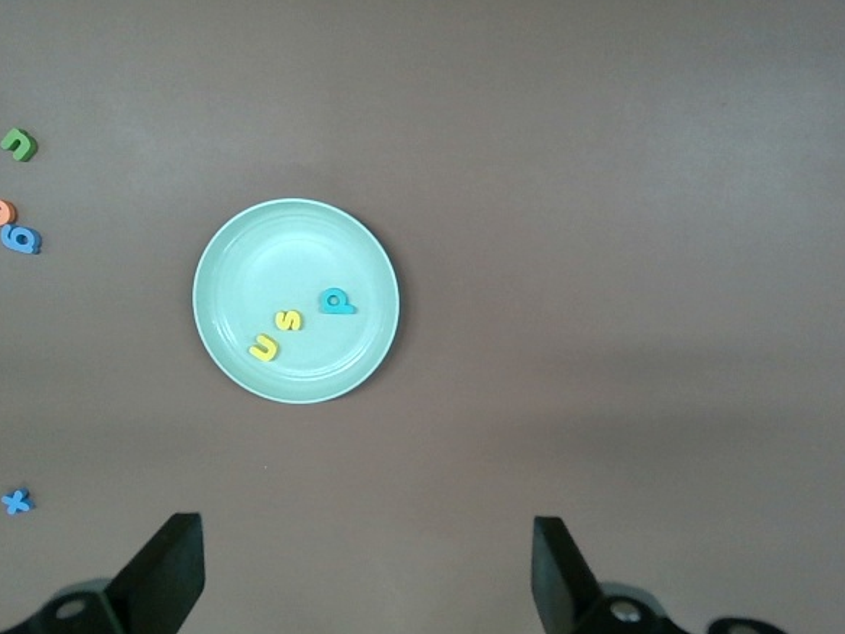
What's the sideways correction so the jaws line up with the mint-green plate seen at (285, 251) (cm)?
10.7 centimeters left
remaining TCP advance to the mint-green plate (cm)?
39.8 centimeters
Identify whether the end effector should move up or down in the wrist image to point at the mint-green plate.
Up
